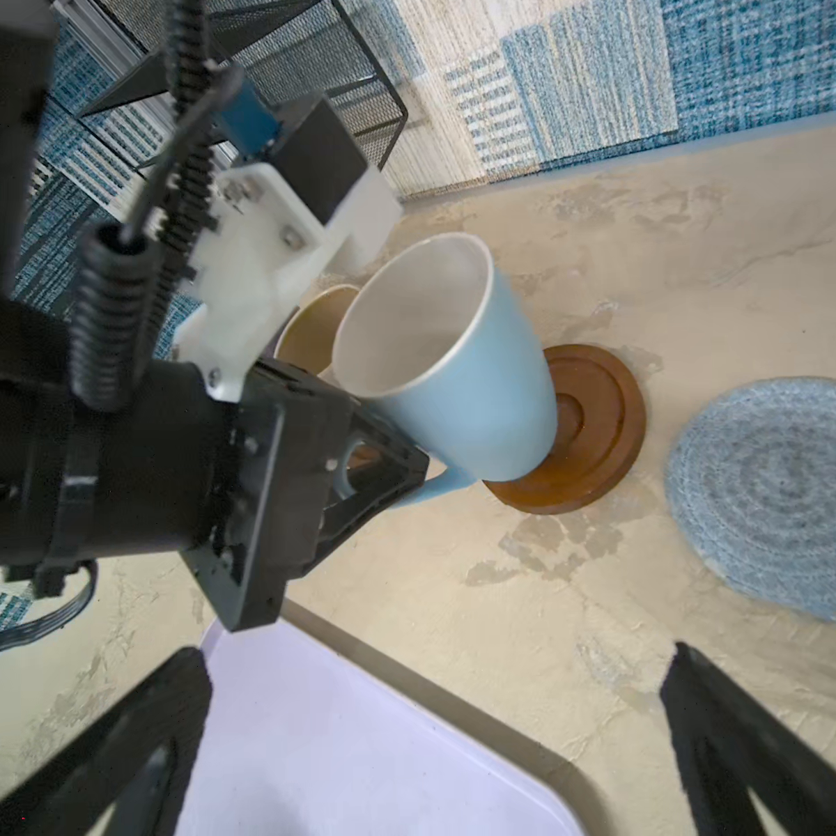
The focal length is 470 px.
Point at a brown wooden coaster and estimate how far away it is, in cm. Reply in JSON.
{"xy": [593, 427], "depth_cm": 27.9}
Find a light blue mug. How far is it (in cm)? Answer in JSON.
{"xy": [449, 363], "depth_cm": 18.2}
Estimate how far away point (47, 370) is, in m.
0.11
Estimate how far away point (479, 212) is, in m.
0.48
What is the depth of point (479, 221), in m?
0.47
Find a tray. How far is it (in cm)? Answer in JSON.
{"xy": [354, 760], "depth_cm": 26.2}
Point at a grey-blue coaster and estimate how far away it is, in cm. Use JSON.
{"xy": [818, 499], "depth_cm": 20.5}
